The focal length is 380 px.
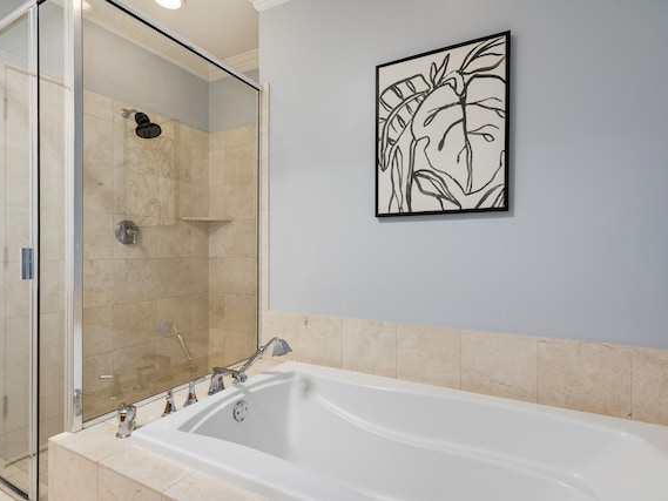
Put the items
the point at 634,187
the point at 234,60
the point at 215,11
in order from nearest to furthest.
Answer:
the point at 634,187, the point at 215,11, the point at 234,60

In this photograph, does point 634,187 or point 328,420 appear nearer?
point 634,187

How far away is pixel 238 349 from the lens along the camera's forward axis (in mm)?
2141

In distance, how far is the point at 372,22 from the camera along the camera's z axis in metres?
1.82

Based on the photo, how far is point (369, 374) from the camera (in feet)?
5.92

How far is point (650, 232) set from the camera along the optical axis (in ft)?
4.26

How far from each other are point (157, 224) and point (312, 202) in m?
0.77

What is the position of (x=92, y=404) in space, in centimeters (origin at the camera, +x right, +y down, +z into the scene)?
(-89, 57, 141)

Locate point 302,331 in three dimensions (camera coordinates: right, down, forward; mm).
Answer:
(-168, 430, 2012)

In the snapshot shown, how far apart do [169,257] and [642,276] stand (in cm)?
199

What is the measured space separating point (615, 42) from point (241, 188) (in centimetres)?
178

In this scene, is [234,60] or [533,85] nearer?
[533,85]

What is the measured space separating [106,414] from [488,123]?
6.13ft

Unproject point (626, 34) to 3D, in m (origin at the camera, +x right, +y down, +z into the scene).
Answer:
(1.03, -0.76, 1.32)

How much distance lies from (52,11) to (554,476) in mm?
2484

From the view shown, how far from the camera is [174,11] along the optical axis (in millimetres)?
2260

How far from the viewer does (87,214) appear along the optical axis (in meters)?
1.43

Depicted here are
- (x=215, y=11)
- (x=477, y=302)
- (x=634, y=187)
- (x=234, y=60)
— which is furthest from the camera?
(x=234, y=60)

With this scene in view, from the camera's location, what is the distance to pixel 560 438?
1300mm

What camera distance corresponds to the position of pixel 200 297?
2.04 meters

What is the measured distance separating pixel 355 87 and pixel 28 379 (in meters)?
1.91

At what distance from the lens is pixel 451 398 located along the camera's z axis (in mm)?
1496

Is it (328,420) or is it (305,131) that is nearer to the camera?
(328,420)
